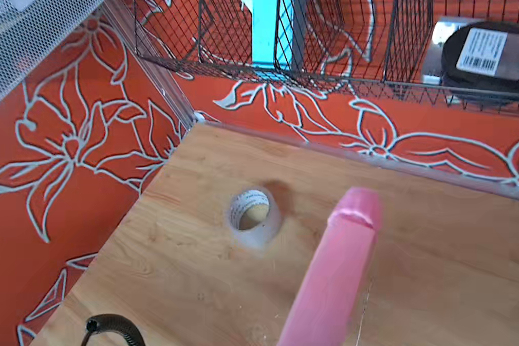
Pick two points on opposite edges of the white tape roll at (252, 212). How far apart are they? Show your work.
True size ≈ 10.2 cm
Opposite edges: (240, 193), (268, 242)
Apparent size = √((268 - 240)² + (242 - 193)²) = 56 px
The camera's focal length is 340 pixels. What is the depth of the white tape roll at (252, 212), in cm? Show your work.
Distance = focal length · true size / apparent size = 340 · 10.2 / 56 = 61.9 cm
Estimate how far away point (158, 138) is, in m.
0.858
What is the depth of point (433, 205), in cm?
55.0
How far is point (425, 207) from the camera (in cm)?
55.3
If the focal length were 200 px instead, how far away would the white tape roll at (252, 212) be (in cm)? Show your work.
Distance = focal length · true size / apparent size = 200 · 10.2 / 56 = 36.4 cm
